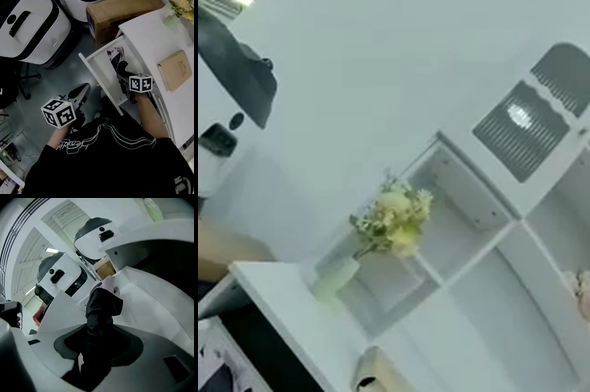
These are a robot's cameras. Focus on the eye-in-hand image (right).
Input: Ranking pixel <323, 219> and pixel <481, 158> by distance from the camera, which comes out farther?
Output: Pixel <323, 219>.
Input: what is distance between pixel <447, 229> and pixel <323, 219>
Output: 45.2 centimeters.
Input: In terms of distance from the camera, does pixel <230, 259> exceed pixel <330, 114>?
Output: No.
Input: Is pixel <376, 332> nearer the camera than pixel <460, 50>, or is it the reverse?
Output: Pixel <376, 332>.
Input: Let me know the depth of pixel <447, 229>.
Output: 104.9 centimeters.
